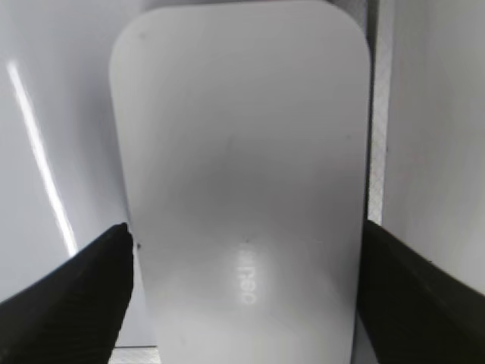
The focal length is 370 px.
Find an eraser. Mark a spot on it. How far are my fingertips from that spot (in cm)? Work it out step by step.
Where the fingertips would meet: at (240, 246), depth ≈ 12.1 cm
Eraser: at (242, 152), depth ≈ 9.1 cm
Ahead = object depth - fingertip depth = 9.1 - 12.1 = -3.0 cm
Right of the fingertips ≈ 0.1 cm
Down from the fingertips ≈ -2.9 cm
Distance = √(ahead² + right² + down²) = √((-3.0)² + 0.1² + (-2.9)²) = 4.2 cm
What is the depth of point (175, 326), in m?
0.110
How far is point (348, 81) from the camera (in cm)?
8.6
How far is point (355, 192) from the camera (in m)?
0.094
